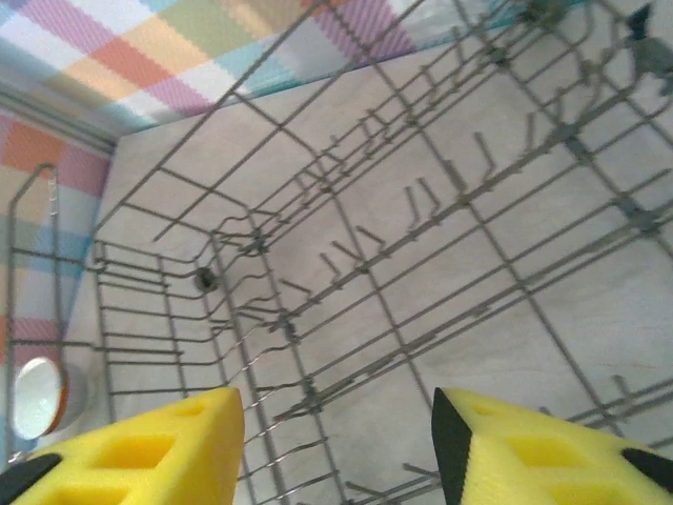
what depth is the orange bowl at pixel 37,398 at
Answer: 659 mm or so.
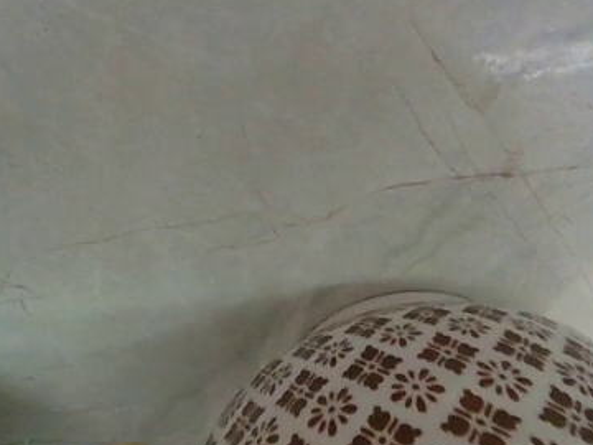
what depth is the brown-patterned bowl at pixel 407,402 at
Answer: 84 mm or so.
